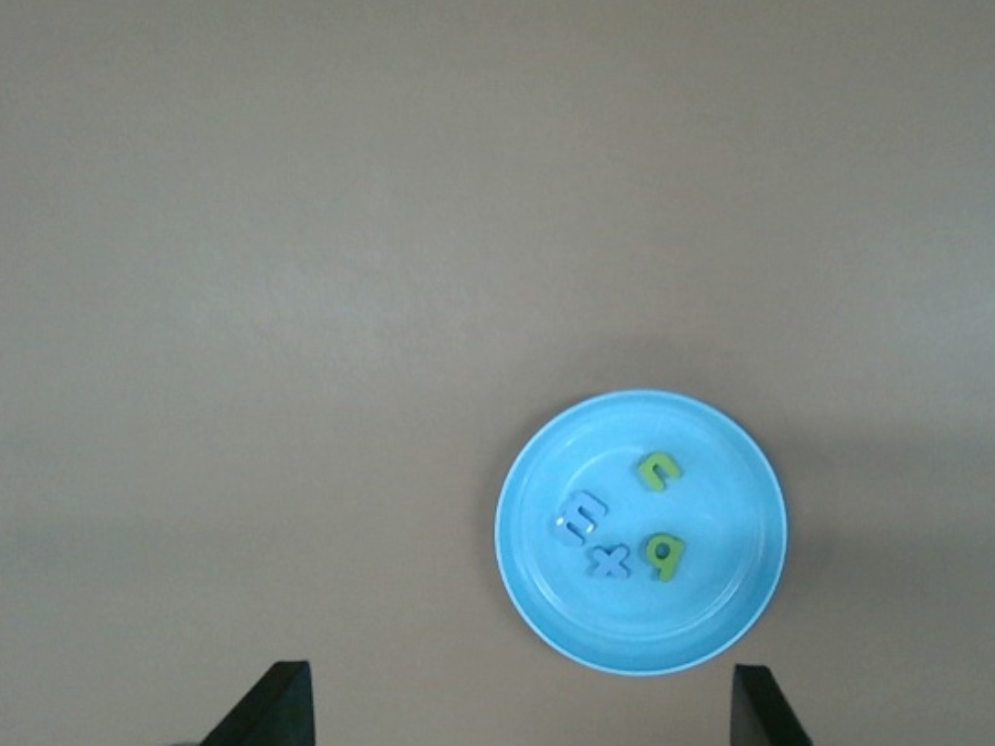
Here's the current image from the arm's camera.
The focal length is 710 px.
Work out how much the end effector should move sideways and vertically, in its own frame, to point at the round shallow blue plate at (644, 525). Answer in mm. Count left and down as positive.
-65, 31
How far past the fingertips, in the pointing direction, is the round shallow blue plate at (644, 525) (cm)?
34.1
